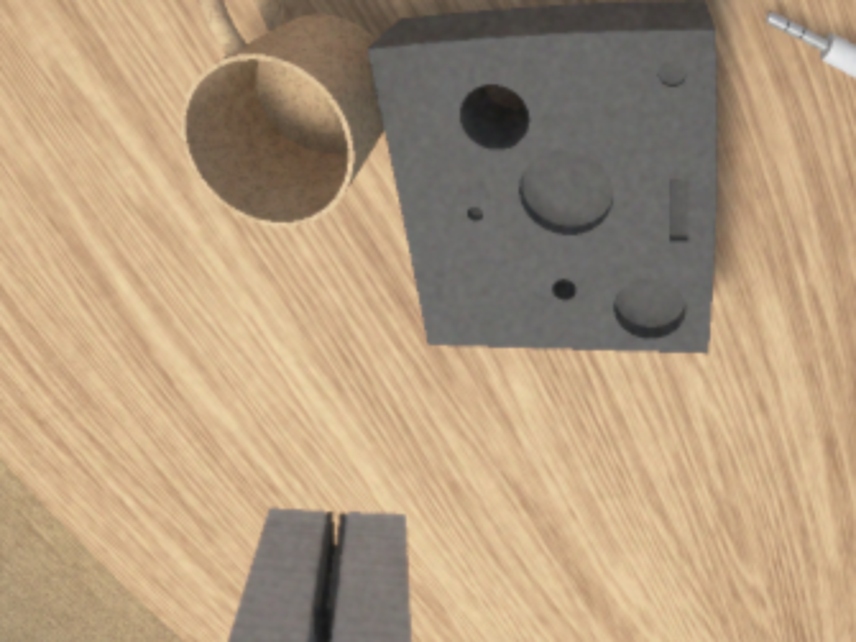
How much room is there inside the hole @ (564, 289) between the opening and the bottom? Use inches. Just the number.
0.5
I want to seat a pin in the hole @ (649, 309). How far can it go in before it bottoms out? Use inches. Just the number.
0.4
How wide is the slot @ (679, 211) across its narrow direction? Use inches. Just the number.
0.3
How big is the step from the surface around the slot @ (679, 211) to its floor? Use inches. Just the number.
0.2
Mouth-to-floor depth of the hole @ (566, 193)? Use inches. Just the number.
0.3
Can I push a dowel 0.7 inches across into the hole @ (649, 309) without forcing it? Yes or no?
yes
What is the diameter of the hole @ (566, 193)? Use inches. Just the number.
1.6
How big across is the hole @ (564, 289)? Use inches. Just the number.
0.4
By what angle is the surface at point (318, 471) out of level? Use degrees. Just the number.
0
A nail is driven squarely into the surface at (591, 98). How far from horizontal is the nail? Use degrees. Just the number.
90
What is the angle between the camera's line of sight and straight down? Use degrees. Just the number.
40
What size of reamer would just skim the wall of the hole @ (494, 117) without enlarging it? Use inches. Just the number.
1.1
